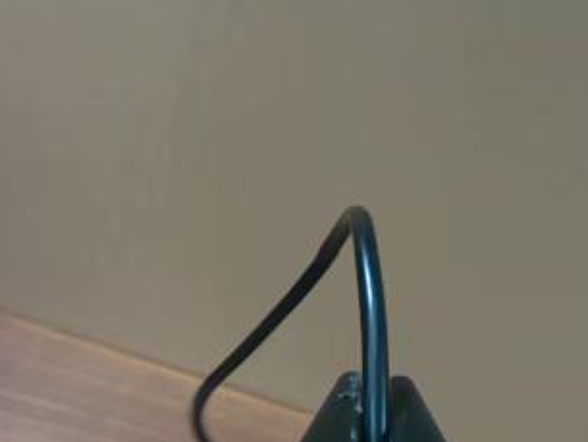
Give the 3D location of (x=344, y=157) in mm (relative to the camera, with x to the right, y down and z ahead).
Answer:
(47, -58, 568)

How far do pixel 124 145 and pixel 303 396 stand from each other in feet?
1.12

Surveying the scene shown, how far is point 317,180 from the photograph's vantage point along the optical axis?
1.928ft

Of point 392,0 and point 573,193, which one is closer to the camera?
point 392,0

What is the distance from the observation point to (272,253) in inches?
25.35

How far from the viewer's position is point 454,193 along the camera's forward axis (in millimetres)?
557

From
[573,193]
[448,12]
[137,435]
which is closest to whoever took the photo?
[448,12]

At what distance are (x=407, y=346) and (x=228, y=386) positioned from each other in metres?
0.22

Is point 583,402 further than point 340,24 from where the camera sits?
Yes

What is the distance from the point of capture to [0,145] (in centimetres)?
66.3

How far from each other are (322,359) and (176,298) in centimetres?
17.2

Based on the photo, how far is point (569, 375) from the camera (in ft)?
2.05

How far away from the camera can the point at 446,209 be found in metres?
0.57

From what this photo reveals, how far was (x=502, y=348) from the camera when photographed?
629 millimetres

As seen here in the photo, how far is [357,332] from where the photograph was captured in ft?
2.20

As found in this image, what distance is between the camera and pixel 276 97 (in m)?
0.56

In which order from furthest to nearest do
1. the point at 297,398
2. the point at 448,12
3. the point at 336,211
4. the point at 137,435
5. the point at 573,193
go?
the point at 297,398
the point at 137,435
the point at 336,211
the point at 573,193
the point at 448,12

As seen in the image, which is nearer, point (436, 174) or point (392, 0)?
point (392, 0)

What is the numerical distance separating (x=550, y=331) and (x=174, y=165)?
0.40m

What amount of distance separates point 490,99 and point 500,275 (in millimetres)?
179

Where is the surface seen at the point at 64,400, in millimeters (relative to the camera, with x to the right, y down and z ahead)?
(-236, 187, 705)

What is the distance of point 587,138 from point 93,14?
43.9 centimetres

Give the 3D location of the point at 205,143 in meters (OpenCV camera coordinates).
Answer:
(-0.081, -0.073, 0.600)
